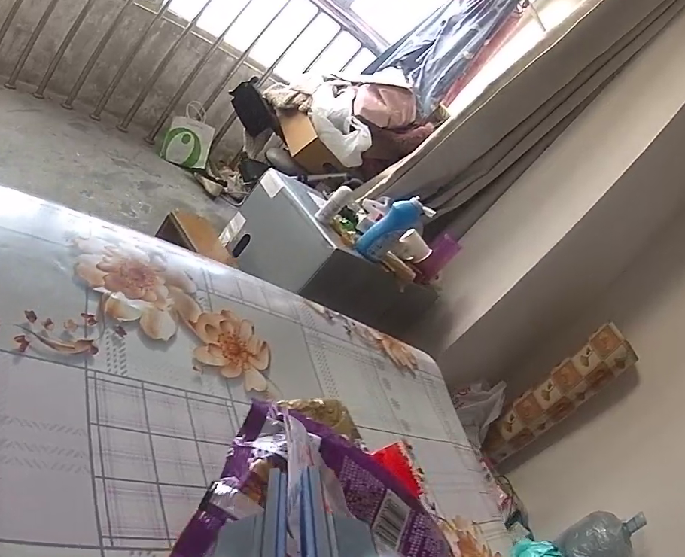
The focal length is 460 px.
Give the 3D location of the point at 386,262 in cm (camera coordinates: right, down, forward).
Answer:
(11.3, -4.3, 119.7)

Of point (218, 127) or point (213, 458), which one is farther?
point (218, 127)

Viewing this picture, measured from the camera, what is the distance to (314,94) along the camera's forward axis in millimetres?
1526

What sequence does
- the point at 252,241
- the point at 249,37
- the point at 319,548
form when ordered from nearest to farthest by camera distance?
the point at 319,548 → the point at 252,241 → the point at 249,37

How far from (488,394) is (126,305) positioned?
5.196 ft

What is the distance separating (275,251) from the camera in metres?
1.135

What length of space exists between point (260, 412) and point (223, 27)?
206.6 centimetres

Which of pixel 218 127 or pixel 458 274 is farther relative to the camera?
pixel 218 127

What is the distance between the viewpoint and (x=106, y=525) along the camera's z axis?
0.531 feet

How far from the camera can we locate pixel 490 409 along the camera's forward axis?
5.391ft

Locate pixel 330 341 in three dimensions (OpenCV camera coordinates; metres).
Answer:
(-0.011, 0.060, 0.440)

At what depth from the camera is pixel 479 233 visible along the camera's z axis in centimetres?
155.0

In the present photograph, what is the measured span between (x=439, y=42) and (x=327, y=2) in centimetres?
54.2

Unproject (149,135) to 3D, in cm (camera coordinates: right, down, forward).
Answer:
(-87.7, -71.3, 199.8)

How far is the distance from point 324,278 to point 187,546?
0.936 meters

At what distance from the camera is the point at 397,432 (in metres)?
0.410

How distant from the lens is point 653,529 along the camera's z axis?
4.160 ft

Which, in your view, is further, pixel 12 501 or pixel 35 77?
pixel 35 77

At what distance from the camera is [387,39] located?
2174 millimetres

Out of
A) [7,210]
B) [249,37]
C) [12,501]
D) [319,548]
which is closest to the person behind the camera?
[319,548]

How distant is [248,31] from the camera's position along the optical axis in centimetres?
188.6

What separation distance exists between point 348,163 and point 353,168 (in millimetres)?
57

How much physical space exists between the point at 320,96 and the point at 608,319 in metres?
1.392
